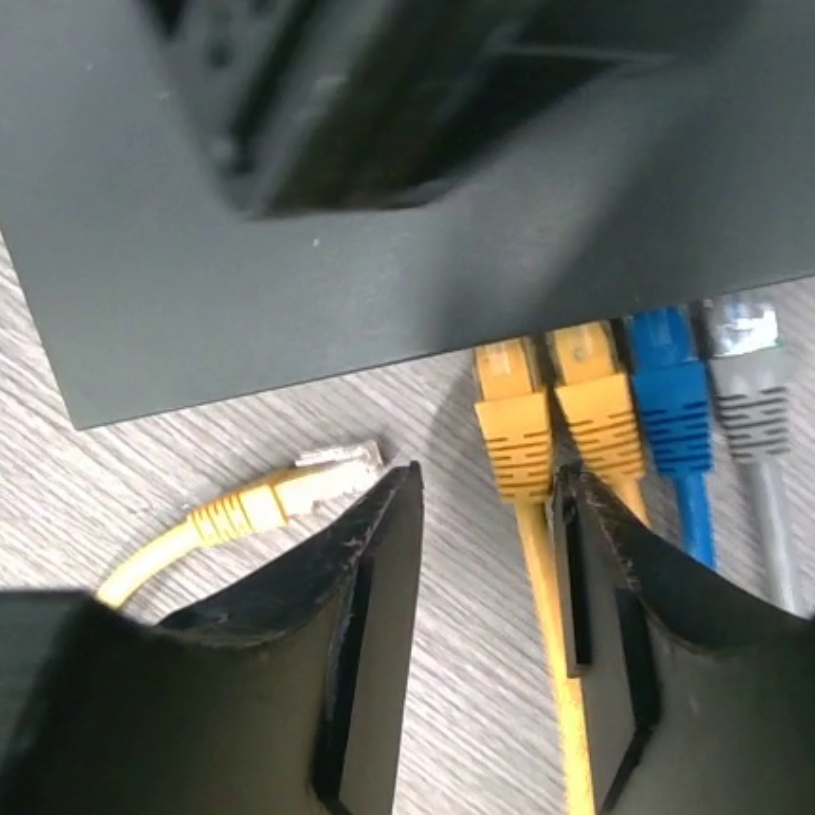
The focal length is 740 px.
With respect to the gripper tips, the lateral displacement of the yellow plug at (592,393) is two centimetres to the right.
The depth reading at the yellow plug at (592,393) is fourteen centimetres.
